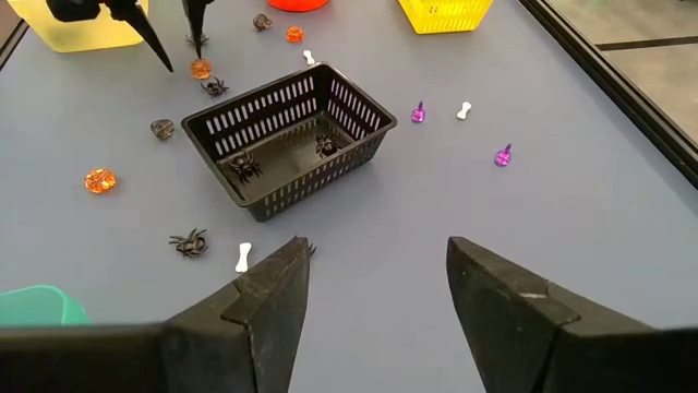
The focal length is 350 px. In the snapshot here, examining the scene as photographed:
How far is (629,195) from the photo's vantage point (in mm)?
341

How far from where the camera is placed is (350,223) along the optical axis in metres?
0.312

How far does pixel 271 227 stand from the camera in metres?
0.305

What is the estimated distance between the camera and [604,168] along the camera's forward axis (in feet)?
1.183

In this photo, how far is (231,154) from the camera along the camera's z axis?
1.124ft

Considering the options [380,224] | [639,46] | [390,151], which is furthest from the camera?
[639,46]

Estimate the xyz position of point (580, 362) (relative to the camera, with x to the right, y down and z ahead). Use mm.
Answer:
(36, 26, 55)

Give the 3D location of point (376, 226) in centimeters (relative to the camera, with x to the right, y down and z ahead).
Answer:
(2.7, 2.7, 31.1)

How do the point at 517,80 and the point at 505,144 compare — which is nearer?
the point at 505,144

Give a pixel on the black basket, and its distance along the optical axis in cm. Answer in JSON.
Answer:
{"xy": [286, 133], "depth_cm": 36.8}

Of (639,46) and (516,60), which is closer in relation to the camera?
(516,60)

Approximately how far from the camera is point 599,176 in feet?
1.163

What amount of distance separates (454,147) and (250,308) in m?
0.340

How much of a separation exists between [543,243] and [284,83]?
274 millimetres

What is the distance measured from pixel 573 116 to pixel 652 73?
83.15 inches

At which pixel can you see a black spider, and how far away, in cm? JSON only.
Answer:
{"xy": [188, 240], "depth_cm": 29.1}

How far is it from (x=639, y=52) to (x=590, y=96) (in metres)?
2.224

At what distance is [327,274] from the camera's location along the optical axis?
0.927ft

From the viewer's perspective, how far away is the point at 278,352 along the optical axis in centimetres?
7.2

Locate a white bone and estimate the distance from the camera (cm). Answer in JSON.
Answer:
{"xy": [244, 257], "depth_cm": 28.5}
